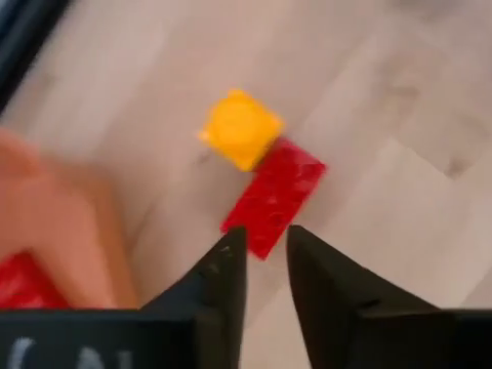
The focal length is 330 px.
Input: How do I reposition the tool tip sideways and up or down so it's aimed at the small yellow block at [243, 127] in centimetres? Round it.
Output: 1 cm left; 3 cm up
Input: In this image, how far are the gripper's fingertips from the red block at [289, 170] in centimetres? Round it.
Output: roughly 7 cm
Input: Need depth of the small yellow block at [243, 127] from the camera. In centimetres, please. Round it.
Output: roughly 15 cm
